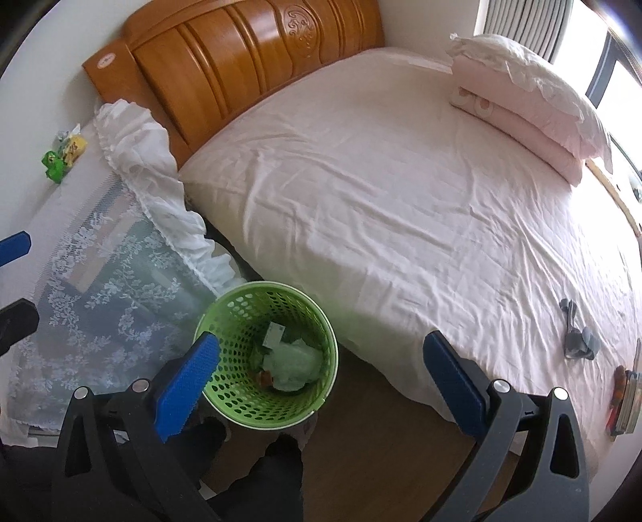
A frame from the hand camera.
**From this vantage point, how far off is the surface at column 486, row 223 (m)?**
The surface at column 486, row 223 sits about 0.500 meters away.

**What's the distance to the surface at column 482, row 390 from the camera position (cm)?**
The camera is 6.3 centimeters from the surface at column 482, row 390.

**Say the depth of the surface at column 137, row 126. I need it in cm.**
About 23.8 centimeters from the camera.

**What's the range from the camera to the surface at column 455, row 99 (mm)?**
Somewhere near 686 millimeters.

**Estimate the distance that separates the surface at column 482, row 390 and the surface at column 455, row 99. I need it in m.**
Straight line: 1.027 meters.

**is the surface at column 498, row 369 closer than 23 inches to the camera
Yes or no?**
yes

